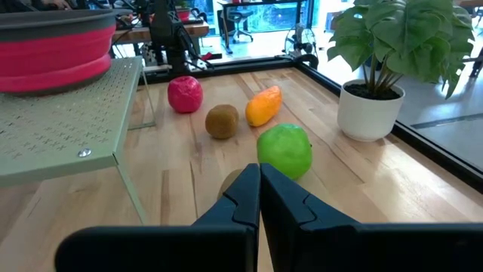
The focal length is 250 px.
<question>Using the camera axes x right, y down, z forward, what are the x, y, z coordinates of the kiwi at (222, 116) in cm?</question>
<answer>(-3.0, -3.0, 42.1)</answer>
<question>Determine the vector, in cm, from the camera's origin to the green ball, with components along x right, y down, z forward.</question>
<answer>(5.6, 1.7, 30.9)</answer>
